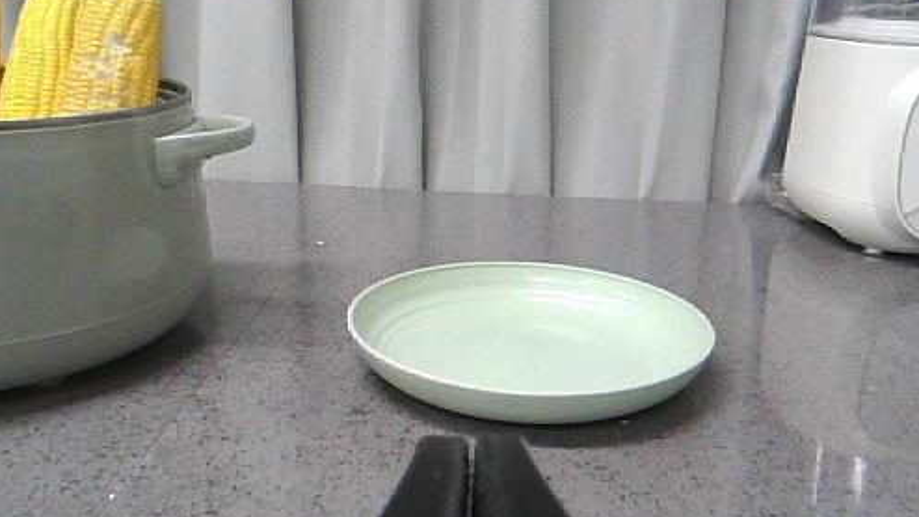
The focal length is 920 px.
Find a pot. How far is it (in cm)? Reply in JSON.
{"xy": [47, 240], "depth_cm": 41.2}
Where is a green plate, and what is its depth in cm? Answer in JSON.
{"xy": [493, 339], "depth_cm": 51.5}
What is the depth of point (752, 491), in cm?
38.9
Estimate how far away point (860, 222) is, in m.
0.72
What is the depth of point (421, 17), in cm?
86.5
